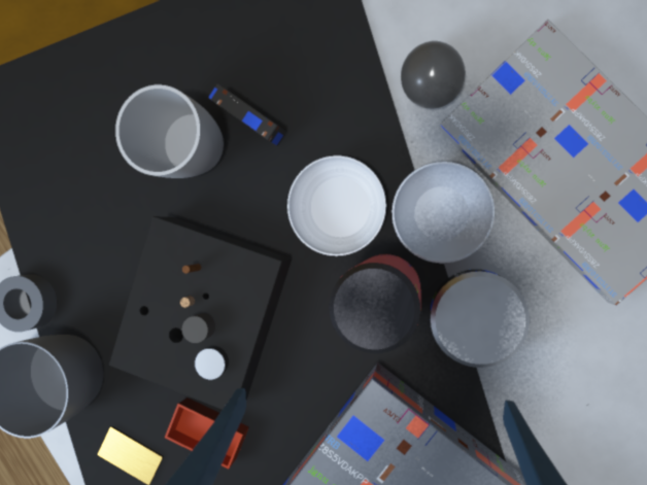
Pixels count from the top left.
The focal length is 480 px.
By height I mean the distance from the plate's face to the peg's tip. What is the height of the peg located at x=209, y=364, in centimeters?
roughly 1 cm

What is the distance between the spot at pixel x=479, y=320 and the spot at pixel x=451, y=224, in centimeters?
roughly 9 cm

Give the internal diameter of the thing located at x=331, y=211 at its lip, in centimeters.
roughly 9 cm

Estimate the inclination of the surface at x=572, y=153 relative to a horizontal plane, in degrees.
roughly 0°

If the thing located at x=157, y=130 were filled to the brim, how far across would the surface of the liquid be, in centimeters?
roughly 7 cm

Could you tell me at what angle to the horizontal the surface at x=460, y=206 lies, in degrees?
roughly 0°

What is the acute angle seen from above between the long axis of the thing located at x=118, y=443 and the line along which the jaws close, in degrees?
roughly 25°

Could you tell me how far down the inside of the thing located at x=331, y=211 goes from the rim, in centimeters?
roughly 2 cm

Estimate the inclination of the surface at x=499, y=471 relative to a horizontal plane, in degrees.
roughly 89°

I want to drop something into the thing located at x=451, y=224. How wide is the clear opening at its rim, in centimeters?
roughly 9 cm

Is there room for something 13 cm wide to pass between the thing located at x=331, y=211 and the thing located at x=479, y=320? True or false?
false

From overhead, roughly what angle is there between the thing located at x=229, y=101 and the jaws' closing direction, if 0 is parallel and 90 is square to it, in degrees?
roughly 33°

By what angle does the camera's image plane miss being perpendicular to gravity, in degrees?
roughly 12°

